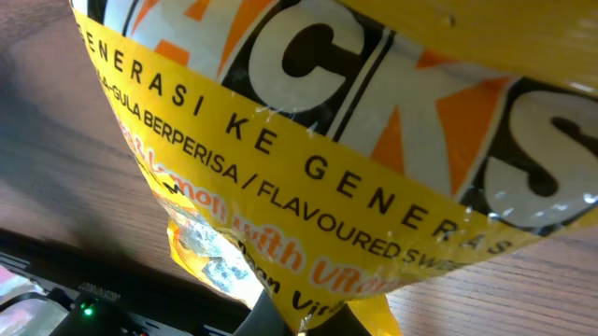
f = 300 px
### Next: the surface at (548,275) or the surface at (550,56), which is closer to the camera? Tell me briefly.
That's the surface at (550,56).

### Distance from camera to the surface at (473,30): does it exceed 40 millimeters? Yes or no?
Yes

### Checking: how far is the surface at (406,310) from my camera right now? (Unit: millimetres) Tell me briefly.
149 millimeters, roughly.

### What depth would a depth sensor at the camera report for the surface at (163,318)? (Unit: millimetres) Tell me briefly.
Maybe 231 millimeters.

### From the camera, how far is the surface at (28,160)? (Unit: millimetres) Tell me briefly.
188 millimeters.

### Between the surface at (550,56) and the surface at (163,318), how far is it? (Unit: millimetres) Tell me briefly.
Around 268 millimeters.

### What distance is the surface at (105,311) from the camera at? (Unit: millimetres) Tell me briefly.
Approximately 250 millimeters.

